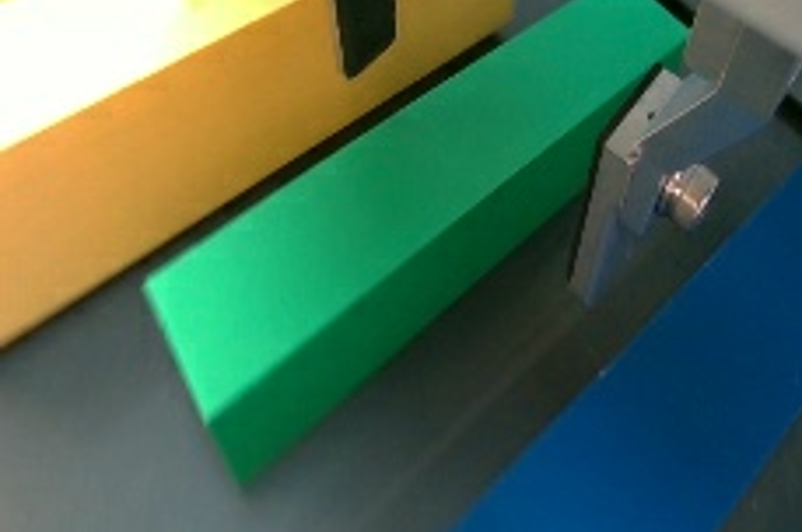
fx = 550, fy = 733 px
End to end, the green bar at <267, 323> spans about nineteen centimetres.
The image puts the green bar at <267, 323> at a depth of fourteen centimetres.
